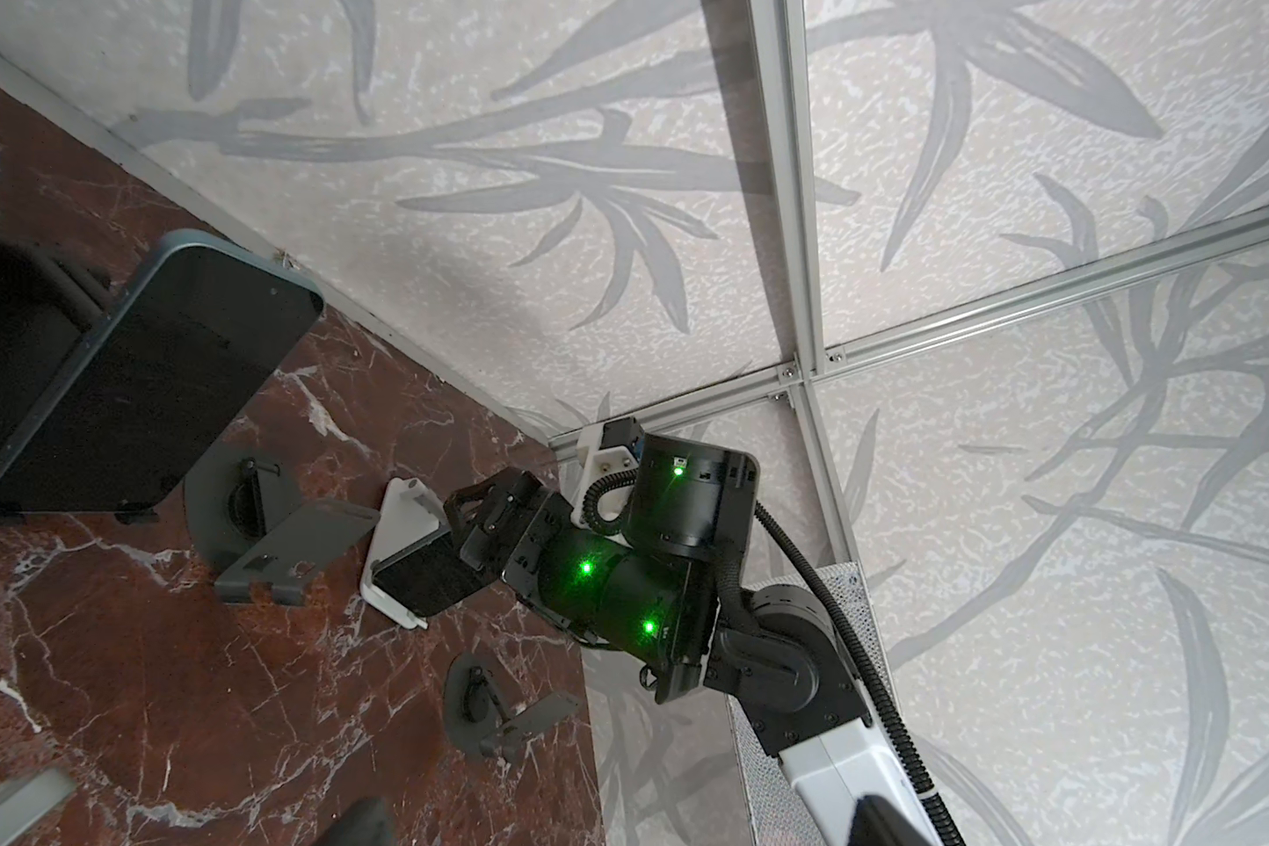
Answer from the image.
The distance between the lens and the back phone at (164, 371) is 24.4 cm.
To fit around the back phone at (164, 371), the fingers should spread 7.4 cm.
